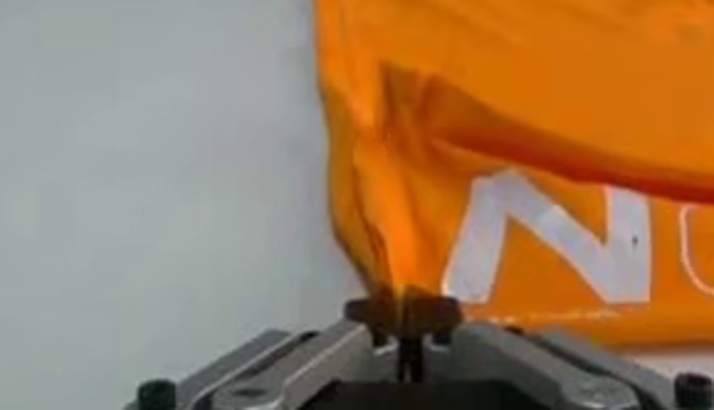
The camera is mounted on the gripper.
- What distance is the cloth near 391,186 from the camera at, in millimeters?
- 275 mm
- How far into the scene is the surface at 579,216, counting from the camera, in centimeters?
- 27.6 cm
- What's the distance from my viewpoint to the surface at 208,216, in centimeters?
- 26.6 cm
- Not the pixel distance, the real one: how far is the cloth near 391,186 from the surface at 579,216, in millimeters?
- 64 mm
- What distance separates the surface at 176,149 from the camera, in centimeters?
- 29.6 cm
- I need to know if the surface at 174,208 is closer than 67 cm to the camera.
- yep
